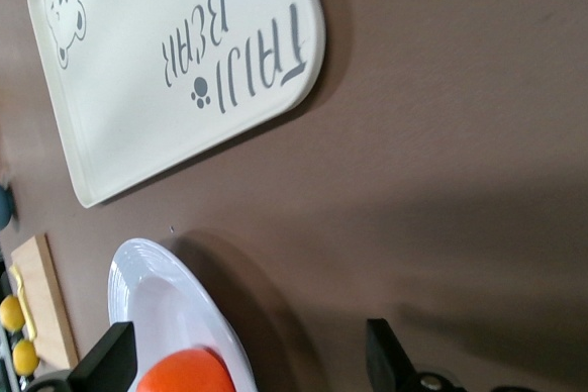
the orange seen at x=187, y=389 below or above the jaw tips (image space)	below
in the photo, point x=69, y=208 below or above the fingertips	above
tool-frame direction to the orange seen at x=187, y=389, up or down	down
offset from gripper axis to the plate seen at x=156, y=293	8.5 centimeters to the left; 4.5 centimeters down
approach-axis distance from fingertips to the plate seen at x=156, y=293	14.3 centimeters
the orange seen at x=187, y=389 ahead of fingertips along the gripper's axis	7.2 centimeters
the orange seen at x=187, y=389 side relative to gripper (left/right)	left
